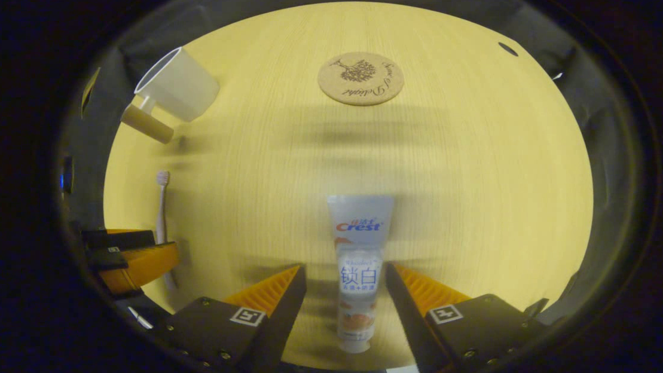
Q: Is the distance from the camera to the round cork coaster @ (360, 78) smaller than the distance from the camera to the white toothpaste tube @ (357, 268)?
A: no
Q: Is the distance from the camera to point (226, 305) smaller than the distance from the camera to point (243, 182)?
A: yes
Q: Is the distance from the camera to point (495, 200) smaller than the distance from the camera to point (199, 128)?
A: yes
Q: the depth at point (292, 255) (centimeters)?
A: 14.5 cm
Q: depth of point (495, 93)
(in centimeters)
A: 14.4 cm
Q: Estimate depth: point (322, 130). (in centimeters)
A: 16.0 cm
